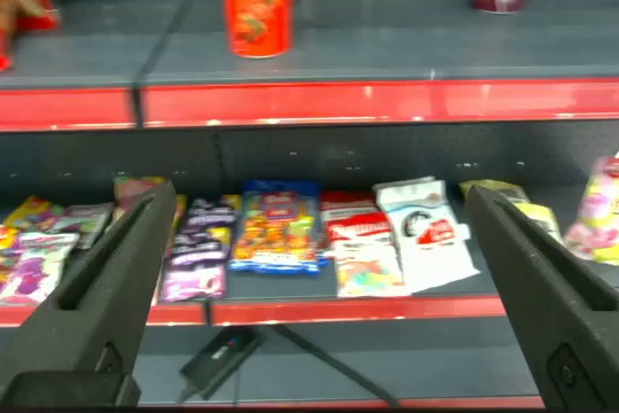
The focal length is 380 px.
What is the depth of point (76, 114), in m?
0.391
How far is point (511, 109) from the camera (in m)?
0.380
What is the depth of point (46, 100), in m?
0.386
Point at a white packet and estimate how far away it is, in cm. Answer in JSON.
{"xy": [423, 233], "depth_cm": 71.8}
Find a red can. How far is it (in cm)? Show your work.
Position in the image: (259, 26)
Edge pixels: (226, 29), (290, 29)
Size in pixels = 290 − 226 = 64 px
Real size ≈ 7.1 cm
Distance from the camera = focal length × real size / size in pixels = 380 × 7.1 / 64 = 42.2 cm
